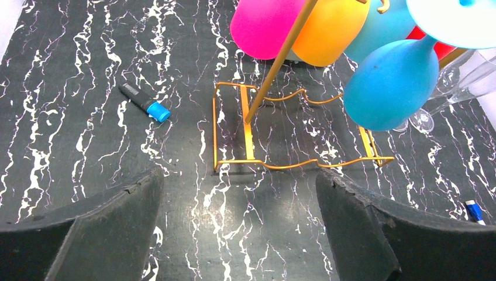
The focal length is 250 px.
Question: To hide the blue cap at 155,110, which half of the photo should you cover, the left or right?
Answer: left

Question: From the camera's view, which side of the blue cap at 155,110, right or left, is nearer to the gripper?
Answer: right

